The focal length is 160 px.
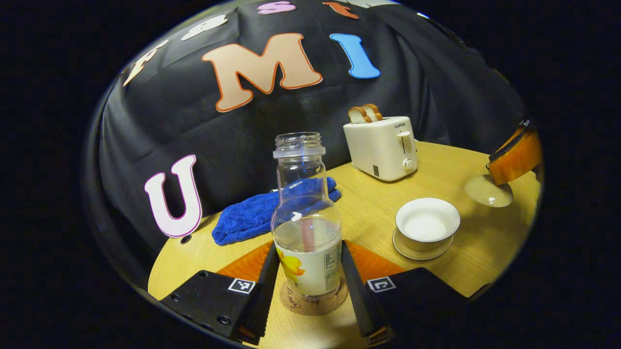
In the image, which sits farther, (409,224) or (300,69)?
(300,69)

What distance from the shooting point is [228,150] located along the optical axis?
422 millimetres

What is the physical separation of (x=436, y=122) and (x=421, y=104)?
12.2cm

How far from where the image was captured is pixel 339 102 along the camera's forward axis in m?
0.45

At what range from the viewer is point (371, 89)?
44.9cm

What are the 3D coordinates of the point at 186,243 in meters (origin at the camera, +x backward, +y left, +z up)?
(-0.299, 0.355, -0.218)

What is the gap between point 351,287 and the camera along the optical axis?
0.07 m

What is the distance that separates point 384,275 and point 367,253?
0.03 meters

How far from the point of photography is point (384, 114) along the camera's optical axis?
19.38 inches

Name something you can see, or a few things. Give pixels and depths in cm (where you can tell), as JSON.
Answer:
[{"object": "coaster", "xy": [313, 300]}, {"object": "water bottle", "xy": [306, 228]}, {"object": "open teacup", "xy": [426, 224], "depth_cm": 14.1}]

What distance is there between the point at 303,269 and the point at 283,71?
1.716 ft

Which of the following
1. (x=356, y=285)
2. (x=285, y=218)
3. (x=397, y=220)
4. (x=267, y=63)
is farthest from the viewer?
(x=267, y=63)

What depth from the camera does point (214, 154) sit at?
1.355 ft

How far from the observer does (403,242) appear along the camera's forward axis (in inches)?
5.94

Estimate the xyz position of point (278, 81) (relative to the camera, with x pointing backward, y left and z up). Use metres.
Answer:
(-0.375, 0.095, 0.326)

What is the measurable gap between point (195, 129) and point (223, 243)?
0.38 meters

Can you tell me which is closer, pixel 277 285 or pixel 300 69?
pixel 277 285

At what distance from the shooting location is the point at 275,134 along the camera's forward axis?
44.4 cm
